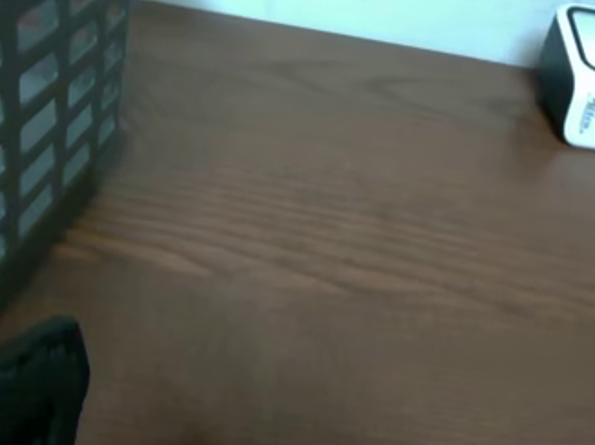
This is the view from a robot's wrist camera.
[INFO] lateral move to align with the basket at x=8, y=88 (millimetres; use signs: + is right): -123
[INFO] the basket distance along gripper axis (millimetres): 121
